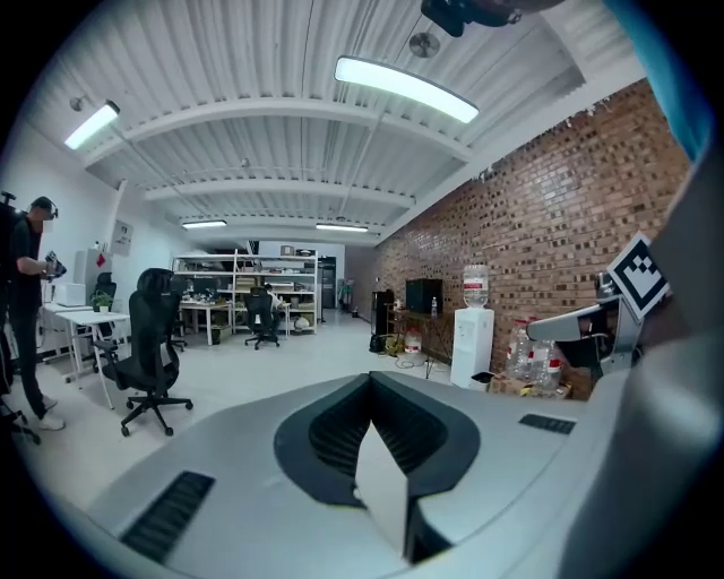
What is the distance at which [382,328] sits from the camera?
12.239 ft

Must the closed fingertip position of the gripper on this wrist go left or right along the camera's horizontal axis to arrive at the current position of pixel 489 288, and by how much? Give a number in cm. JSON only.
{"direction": "right", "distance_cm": 135.9}

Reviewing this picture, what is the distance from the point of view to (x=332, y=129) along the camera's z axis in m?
1.627

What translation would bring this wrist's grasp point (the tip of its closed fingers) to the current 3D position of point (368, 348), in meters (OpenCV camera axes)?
(0.033, 1.190, 2.927)

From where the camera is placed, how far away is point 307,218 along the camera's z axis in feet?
13.750

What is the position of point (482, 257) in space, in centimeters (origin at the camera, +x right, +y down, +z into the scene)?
(134.6, -28.5, 174.7)

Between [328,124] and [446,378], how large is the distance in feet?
10.877

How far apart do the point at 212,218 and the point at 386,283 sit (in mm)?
4980

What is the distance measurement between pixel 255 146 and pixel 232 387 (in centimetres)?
297.1

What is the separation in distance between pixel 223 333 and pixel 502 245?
16.053 ft

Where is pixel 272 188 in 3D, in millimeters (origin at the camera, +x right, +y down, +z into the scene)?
(-1597, -1596, 2481)

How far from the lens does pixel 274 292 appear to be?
3.740 m

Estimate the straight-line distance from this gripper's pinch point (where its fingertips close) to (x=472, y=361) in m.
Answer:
1.801

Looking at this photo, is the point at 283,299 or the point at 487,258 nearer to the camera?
the point at 487,258

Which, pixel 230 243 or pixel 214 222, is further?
pixel 230 243

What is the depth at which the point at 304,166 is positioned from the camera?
2.288m

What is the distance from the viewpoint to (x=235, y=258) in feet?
11.560

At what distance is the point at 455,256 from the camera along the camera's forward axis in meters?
2.173

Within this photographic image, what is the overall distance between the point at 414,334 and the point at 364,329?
246.4cm

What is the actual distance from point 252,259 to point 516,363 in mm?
5141

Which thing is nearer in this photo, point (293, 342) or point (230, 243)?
point (293, 342)

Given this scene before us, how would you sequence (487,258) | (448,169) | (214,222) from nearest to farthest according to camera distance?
(487,258), (448,169), (214,222)

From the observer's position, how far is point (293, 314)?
158.27 inches

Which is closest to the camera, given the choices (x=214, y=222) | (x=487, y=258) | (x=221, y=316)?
(x=487, y=258)

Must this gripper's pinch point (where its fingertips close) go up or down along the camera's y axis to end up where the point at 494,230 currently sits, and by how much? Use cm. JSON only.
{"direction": "up", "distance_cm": 62.1}

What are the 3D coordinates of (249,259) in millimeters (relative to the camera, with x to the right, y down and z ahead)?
(-2978, -572, 3857)

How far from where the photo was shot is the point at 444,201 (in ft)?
7.713
